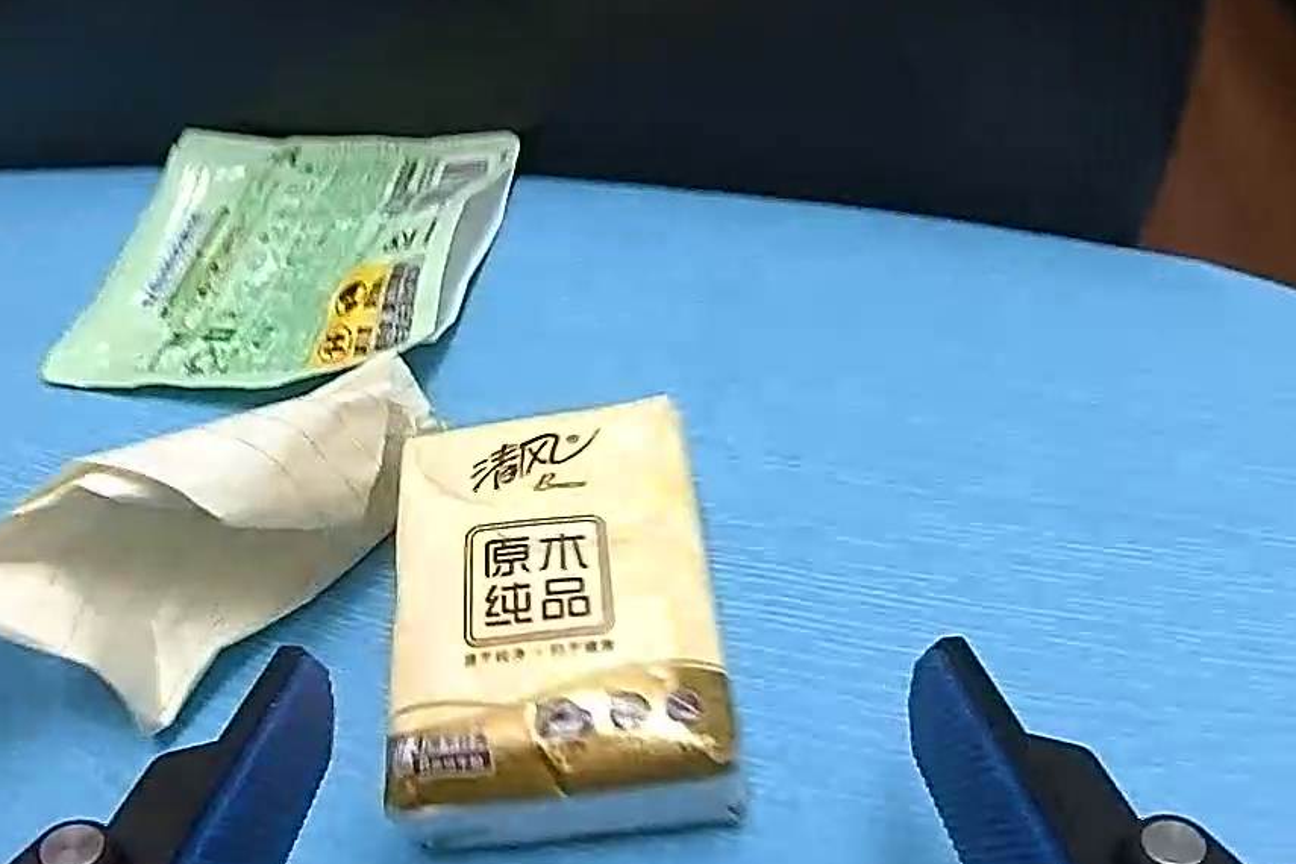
I'd like to know the width of the untouched tissue pack located at 563,701. Report lengths in centimetres.
I'd say 5 cm.
distance from camera to the untouched tissue pack located at 563,701, in centimetres?
The camera is 13 cm from the untouched tissue pack located at 563,701.
